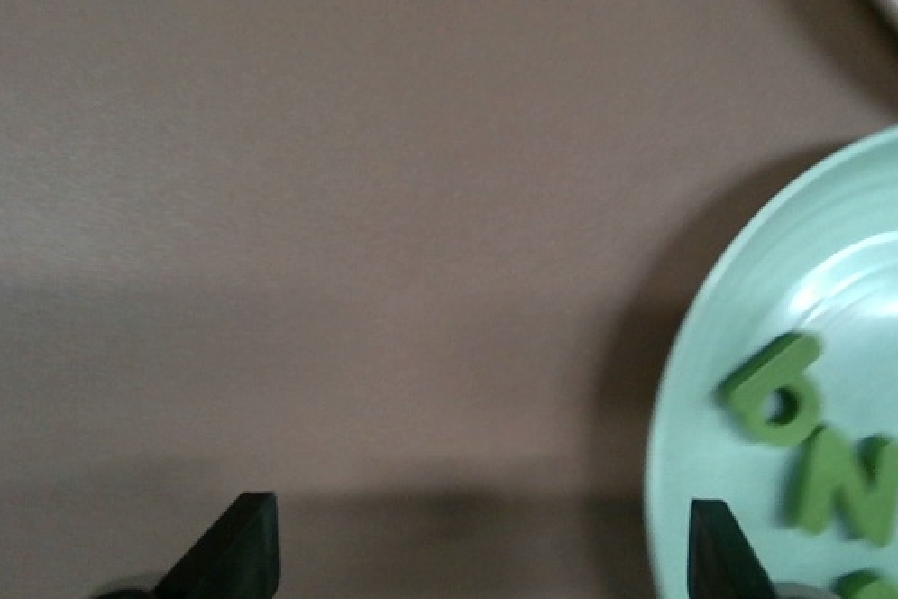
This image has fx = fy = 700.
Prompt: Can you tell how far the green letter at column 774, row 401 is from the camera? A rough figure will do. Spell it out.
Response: Two hundred five millimetres

